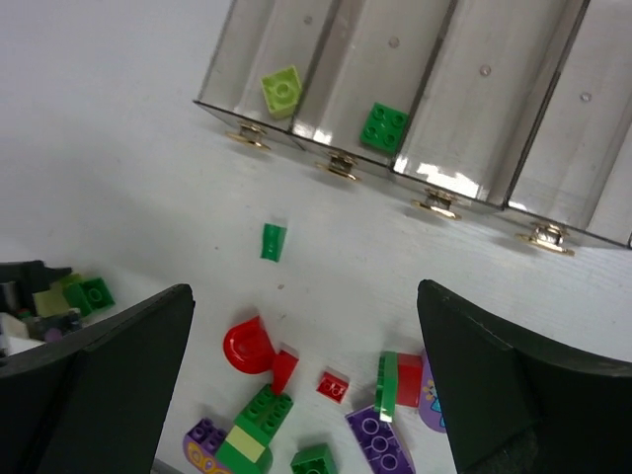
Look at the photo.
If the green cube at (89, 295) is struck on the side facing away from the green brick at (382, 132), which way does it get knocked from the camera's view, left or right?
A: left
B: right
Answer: B
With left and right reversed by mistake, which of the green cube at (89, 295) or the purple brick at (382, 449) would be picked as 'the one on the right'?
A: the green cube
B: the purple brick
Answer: A
